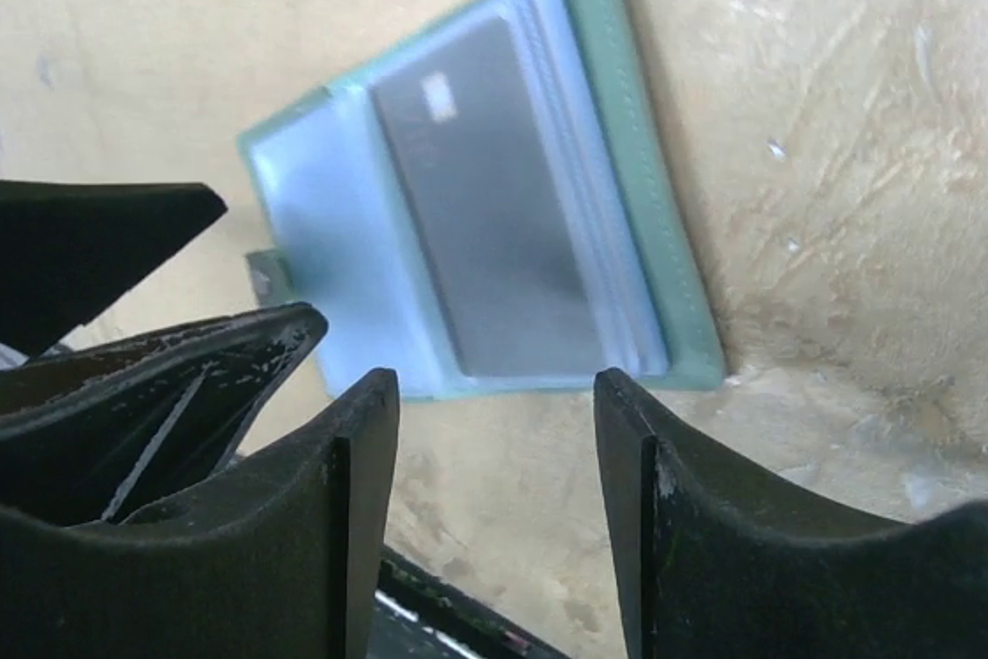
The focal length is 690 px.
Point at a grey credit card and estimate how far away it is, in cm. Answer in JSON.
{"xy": [457, 111], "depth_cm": 17.1}
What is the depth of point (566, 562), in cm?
22.0
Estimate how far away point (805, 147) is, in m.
0.134
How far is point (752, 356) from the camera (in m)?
0.156
